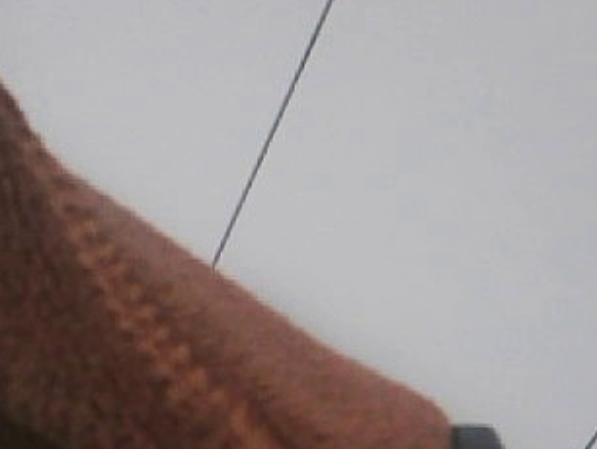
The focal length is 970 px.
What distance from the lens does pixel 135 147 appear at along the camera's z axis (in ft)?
2.602

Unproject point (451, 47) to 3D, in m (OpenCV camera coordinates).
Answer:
(0.103, -0.119, 0.652)

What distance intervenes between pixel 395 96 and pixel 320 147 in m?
0.072

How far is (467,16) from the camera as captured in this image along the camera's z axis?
64.0 centimetres

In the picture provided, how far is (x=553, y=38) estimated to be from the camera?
2.033 ft

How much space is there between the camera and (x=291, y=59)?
2.307 feet

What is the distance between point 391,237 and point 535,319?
123 mm

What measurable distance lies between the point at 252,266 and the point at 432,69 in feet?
0.736

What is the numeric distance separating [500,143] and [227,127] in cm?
21.1

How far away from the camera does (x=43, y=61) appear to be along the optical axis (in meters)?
0.801

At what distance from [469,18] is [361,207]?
0.163 metres

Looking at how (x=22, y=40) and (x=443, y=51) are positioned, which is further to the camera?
(x=22, y=40)

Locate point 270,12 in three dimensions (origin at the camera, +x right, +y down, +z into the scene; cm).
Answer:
(-1.9, -14.8, 69.7)

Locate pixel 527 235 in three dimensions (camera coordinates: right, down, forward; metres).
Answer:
(0.161, 0.007, 0.674)

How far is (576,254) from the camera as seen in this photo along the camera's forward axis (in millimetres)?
663

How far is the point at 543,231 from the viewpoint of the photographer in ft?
2.191

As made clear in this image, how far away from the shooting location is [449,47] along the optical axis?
652 millimetres

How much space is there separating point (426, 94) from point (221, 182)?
7.34 inches

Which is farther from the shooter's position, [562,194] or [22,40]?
[22,40]

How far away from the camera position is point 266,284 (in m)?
0.785
